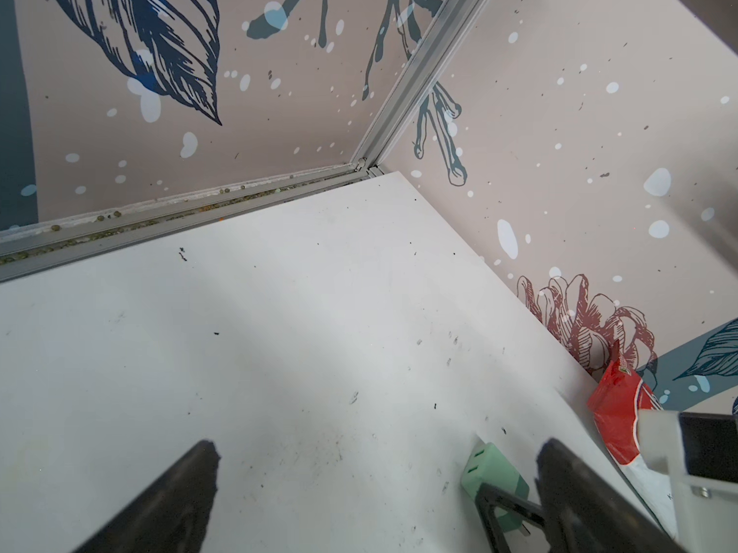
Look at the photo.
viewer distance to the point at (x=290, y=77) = 344 mm
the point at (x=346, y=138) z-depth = 529 mm
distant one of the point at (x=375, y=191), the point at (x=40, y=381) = The point at (x=375, y=191)
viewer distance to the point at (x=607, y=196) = 467 mm
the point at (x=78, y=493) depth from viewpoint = 159 mm
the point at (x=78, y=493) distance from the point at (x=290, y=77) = 349 mm
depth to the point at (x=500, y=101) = 488 mm
